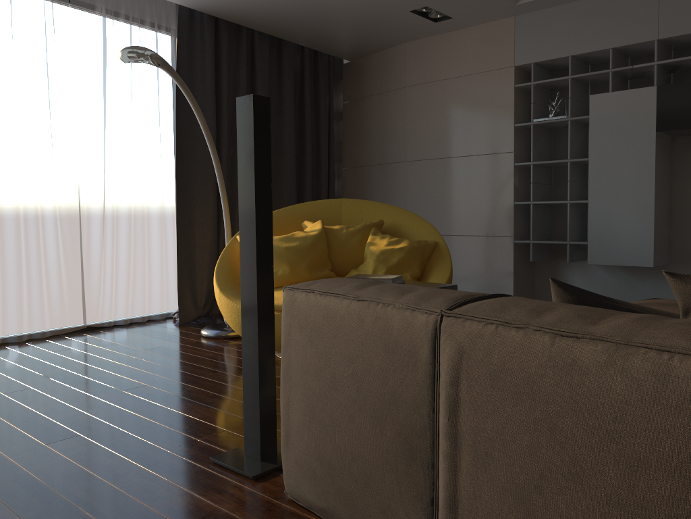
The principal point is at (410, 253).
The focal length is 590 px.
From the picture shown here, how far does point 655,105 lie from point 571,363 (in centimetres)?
372

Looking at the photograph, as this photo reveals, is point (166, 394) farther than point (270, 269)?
Yes

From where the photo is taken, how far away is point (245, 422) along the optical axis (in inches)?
82.6

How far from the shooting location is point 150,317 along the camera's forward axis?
16.4 feet

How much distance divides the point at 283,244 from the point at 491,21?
2688 millimetres

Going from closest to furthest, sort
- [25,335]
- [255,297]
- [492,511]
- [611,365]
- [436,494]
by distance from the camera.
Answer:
1. [611,365]
2. [492,511]
3. [436,494]
4. [255,297]
5. [25,335]

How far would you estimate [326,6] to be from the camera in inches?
182

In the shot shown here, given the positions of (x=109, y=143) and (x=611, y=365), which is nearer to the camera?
(x=611, y=365)

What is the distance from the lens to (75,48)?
442cm

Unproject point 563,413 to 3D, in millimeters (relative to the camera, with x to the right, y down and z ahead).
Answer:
(257, 270, 1002)

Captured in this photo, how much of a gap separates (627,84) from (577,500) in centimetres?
429

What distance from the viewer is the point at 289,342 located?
1.70 m

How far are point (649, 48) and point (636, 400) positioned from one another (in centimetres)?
413

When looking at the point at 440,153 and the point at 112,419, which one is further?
the point at 440,153

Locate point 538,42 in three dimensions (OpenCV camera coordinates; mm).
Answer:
(1022, -1676, 4730)

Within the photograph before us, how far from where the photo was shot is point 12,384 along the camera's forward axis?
3090mm

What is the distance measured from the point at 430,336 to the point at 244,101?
3.87 ft

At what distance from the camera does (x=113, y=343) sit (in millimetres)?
4107

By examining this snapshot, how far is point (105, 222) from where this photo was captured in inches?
184

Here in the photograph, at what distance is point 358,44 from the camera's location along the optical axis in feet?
18.4

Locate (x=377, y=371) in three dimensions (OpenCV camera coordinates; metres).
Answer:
(-0.08, 0.27, 1.38)

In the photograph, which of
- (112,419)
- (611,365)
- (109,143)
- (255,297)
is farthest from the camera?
(109,143)

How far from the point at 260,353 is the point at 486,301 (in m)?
1.05
